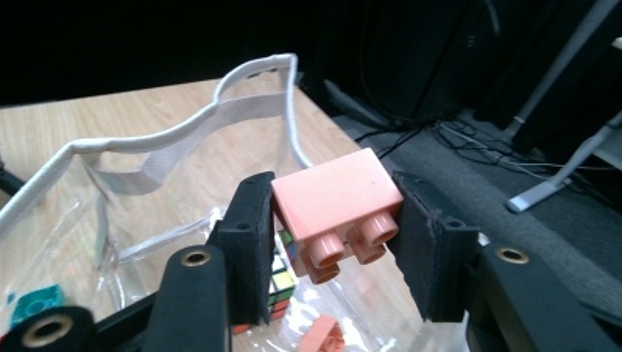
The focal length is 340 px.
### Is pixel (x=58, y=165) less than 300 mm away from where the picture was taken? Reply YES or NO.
YES.

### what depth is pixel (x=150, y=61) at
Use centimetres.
Roughly 119.5 cm.

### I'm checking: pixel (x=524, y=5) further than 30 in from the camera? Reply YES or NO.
YES.

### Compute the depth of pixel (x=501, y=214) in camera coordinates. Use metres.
Roughly 1.485 m.

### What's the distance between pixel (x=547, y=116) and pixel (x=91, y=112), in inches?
Roughly 77.6 in.

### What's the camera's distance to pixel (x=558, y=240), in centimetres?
Roughly 143.5 cm.

